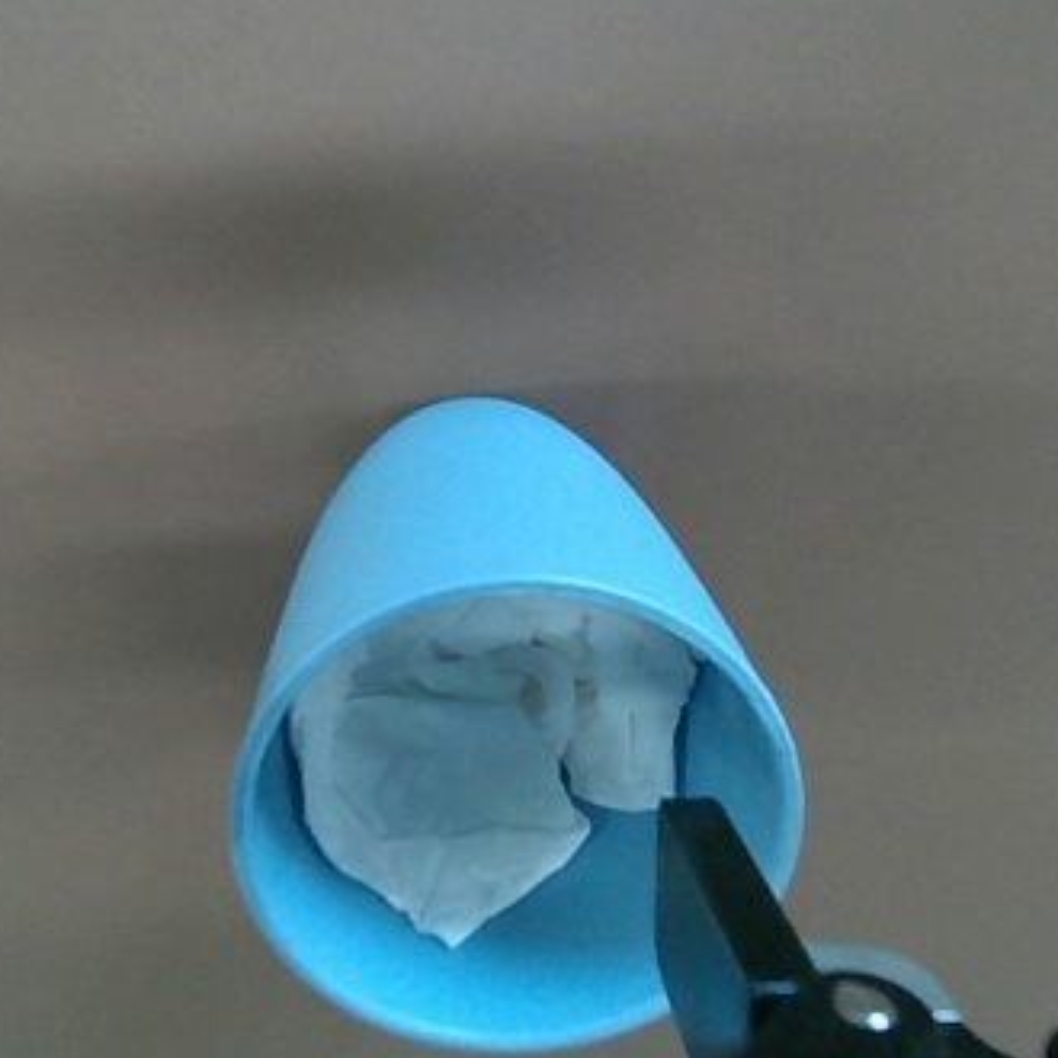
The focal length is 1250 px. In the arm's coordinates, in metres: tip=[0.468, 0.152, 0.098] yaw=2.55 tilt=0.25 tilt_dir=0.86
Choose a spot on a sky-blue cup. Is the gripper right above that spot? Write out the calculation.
Sky-blue cup: pixel (479, 495)
Going straight down, the gripper lands at: (314, 668)
Gap right in the image ≈ 0.026 m
Gap up in the image ≈ 0.026 m
Image right, in the arm's axes = (cos(yaw), sin(yaw)) = (cos(2.55), sin(2.55)) = (-0.830, 0.558)
Image up, in the arm's axes = (-sin(yaw), cos(yaw)) = (-0.558, -0.830)
Move = gap right × image right + gap up × image up = 0.026 × (-0.830, 0.558) + 0.026 × (-0.558, -0.830) = (-0.036, -0.007) m
Target = tip + move = (0.468, 0.152) + (-0.036, -0.007) = (0.432, 0.145) m
Length of the move = √((-0.036)² + (-0.007)²) = 0.037 m
Lined up (within 0.02 m)? 0.037 ≥ 0.02, so no
